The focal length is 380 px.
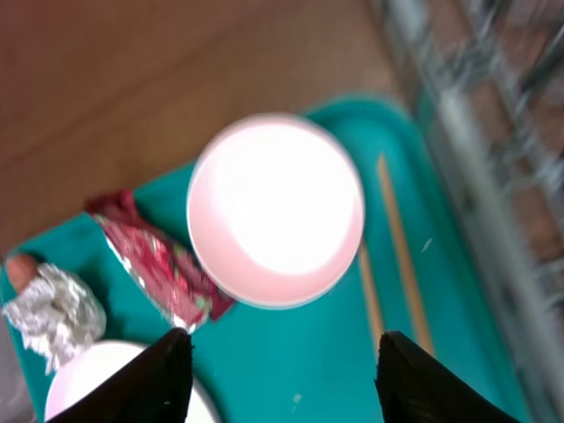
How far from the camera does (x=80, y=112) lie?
0.341 m

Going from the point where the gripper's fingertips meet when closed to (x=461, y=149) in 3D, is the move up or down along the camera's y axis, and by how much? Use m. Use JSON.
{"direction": "up", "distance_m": 0.060}

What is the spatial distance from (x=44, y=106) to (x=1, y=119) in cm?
5.6

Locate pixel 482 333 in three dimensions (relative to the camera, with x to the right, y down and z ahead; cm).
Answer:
(13.0, 7.9, 24.6)

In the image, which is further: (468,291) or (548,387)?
(468,291)

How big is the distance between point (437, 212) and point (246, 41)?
0.187m

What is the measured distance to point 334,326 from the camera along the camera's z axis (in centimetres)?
28.0

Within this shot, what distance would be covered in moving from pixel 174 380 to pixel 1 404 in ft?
1.448

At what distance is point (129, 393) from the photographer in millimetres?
62

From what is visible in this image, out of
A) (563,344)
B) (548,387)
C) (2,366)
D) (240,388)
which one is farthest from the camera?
(2,366)

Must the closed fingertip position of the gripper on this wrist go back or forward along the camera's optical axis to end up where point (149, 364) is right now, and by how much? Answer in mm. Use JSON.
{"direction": "back", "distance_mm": 22}

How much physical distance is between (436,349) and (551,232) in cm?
10.5

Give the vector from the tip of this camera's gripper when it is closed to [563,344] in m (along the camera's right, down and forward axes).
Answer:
(0.111, 0.018, 0.055)

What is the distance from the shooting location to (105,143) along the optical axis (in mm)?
335

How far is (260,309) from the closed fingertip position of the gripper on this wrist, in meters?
0.207

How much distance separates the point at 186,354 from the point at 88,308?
0.884 feet

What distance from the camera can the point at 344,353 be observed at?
27.9 cm

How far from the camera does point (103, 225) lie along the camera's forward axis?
0.279 metres

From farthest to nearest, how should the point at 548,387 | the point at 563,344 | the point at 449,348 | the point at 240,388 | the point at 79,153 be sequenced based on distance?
the point at 79,153
the point at 240,388
the point at 449,348
the point at 548,387
the point at 563,344

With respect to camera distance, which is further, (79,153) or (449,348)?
(79,153)

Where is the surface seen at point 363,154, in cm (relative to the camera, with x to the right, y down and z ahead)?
(5.7, -4.0, 26.5)

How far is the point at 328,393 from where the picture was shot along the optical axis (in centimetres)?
28.5

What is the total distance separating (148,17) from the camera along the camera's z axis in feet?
1.028

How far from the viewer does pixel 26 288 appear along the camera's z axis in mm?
316

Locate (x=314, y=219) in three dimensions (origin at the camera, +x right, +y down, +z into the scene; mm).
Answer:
(22, 5, 261)

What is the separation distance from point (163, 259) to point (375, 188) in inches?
6.25
